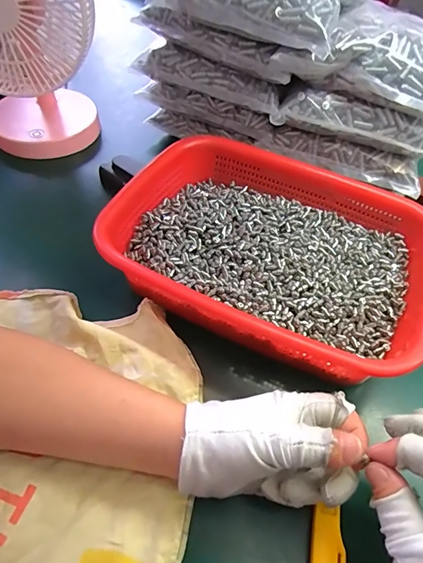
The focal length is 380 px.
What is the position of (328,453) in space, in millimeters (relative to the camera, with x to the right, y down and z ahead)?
(67, 98, 209)

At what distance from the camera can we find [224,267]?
342 mm

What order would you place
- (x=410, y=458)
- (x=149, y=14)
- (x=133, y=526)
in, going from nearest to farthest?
(x=410, y=458), (x=133, y=526), (x=149, y=14)

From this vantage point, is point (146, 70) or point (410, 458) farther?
point (146, 70)

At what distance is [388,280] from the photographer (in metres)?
0.336

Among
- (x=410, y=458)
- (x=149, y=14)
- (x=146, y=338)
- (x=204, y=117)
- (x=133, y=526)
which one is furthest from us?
(x=204, y=117)

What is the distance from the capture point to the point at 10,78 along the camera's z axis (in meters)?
0.468

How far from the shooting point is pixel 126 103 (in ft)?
1.888

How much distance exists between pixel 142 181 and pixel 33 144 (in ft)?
0.657

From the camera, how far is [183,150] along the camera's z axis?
0.404 meters

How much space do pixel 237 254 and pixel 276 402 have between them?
14.8 cm

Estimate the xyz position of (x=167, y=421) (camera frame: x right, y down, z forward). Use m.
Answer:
(-0.027, 0.089, 0.236)

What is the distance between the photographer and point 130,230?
0.363 m

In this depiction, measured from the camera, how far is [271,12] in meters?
0.345

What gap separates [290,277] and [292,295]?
18 mm

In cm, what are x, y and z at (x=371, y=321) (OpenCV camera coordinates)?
(13.7, 3.5, 31.6)

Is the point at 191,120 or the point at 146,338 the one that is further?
the point at 191,120

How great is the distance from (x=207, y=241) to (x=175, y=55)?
228mm

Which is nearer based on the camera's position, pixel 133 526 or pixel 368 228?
pixel 133 526

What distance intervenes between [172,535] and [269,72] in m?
0.405

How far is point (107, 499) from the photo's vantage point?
0.254 m

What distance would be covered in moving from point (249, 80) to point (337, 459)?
384 mm

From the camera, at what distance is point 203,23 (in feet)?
1.256
